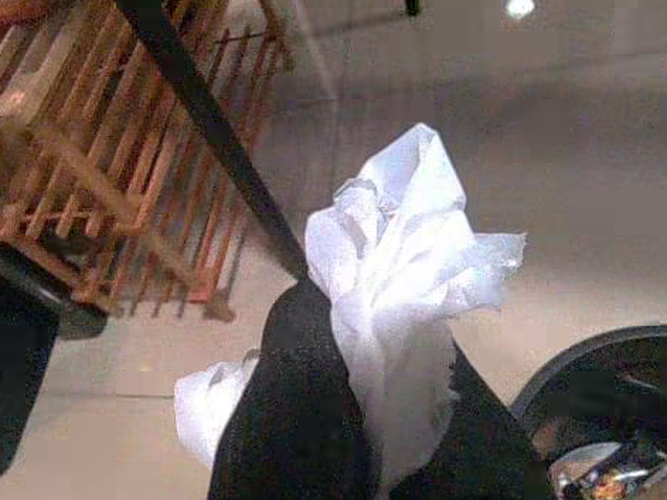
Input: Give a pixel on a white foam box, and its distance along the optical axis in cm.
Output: no white foam box in view
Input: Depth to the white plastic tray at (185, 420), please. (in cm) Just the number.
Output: no white plastic tray visible
Input: Give a pixel on a crumpled white tissue, and its distance along the optical axis in cm.
Output: (405, 271), 7.2cm
Input: Measure how far the spot at pixel (485, 54) and the spot at pixel (613, 68) are from each other. (in cm) Just the number.
Output: 19.6
